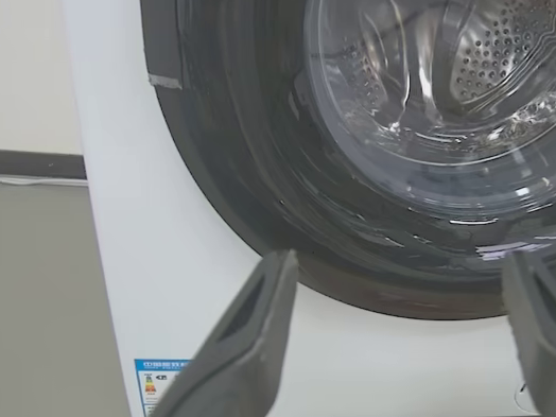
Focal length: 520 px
Of the spot at (21, 378) and the spot at (110, 163), the camera is closer to the spot at (110, 163).
The spot at (360, 387) is at a depth of 570 mm.
The z-distance from the camera to the spot at (64, 148) is 1180 mm.
The camera is separated from the spot at (80, 381) by 715 mm.
In the real scene, the spot at (360, 387) and the spot at (80, 381) are separated by 363 mm, point to point.
The distance from the camera to the spot at (382, 282) is 450 mm.
In this image, the depth of the spot at (309, 19) is roughly 379 mm.
